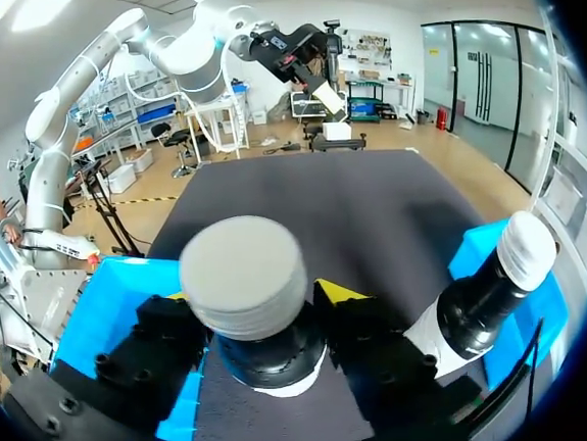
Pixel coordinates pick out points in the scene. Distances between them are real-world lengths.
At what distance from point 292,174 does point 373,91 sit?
13.179 ft

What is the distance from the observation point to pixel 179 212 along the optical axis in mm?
412

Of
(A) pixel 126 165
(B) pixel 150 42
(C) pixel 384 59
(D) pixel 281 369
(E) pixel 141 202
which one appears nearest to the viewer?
(D) pixel 281 369

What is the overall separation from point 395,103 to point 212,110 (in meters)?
3.713

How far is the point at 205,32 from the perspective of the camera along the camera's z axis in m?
0.259

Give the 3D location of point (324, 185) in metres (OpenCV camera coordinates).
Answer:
(0.067, -0.076, 0.463)

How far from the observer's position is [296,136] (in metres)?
2.956

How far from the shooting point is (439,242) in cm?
31.1

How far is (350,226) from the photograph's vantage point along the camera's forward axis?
362 millimetres

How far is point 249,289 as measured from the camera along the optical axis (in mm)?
63

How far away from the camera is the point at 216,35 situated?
0.265 m

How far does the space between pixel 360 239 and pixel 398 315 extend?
0.464 feet

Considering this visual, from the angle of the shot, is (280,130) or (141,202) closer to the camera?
(141,202)

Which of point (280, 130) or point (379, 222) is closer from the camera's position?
point (379, 222)

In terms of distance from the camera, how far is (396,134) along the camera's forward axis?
288.8cm

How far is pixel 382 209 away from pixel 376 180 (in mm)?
112

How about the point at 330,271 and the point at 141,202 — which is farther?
the point at 141,202

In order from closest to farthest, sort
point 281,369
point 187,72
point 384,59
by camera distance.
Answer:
point 281,369 → point 187,72 → point 384,59

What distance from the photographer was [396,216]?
1.218ft

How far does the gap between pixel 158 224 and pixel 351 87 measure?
12.299 ft

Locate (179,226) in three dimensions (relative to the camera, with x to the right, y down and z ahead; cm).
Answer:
(-22.2, 1.4, 38.1)

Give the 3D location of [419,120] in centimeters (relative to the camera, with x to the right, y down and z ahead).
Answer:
(252.8, -189.4, 340.9)

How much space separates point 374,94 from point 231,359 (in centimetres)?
444.2
